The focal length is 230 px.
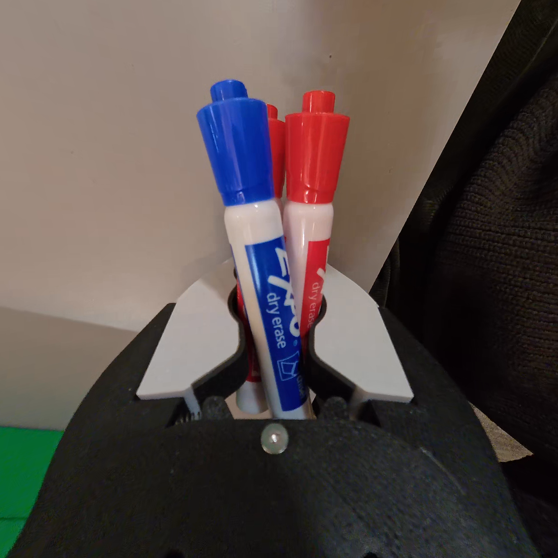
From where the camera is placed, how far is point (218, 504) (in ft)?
0.135

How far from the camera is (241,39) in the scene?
113 mm

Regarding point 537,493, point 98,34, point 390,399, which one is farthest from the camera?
point 537,493

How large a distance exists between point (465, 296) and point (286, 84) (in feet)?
0.630

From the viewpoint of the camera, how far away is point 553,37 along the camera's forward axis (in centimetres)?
18.2

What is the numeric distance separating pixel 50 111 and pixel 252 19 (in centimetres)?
10.4

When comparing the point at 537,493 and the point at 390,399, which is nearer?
the point at 390,399

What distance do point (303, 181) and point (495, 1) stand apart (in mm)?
173

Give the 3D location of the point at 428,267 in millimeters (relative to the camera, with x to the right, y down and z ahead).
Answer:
(136, -11, 213)

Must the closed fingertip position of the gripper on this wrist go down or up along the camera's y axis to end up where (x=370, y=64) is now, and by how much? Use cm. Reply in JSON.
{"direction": "up", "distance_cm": 10.6}

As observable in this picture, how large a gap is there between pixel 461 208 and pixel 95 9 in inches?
9.69

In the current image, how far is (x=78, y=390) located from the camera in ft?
0.497

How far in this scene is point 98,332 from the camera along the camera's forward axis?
0.468 feet

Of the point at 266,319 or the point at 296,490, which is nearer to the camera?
the point at 296,490

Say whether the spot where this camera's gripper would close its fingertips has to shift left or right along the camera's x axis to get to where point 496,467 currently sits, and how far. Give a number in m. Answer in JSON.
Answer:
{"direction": "right", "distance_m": 0.047}

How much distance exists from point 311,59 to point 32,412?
0.266m

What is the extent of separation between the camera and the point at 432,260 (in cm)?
20.7

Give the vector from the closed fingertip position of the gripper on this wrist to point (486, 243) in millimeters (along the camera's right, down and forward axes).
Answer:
(152, -16, 25)

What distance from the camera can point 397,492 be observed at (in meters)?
0.043

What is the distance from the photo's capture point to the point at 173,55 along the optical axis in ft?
0.363

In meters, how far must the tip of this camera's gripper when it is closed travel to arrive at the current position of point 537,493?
0.226

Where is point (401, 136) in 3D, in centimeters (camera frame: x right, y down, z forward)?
(7.3, -8.5, 14.0)

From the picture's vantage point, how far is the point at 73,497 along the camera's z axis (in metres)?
0.045

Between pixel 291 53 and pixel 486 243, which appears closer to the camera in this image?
pixel 291 53

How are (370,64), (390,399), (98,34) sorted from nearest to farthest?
1. (390,399)
2. (98,34)
3. (370,64)

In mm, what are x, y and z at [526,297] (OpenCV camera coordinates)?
(164, 12, 155)

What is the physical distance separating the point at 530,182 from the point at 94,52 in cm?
27.3
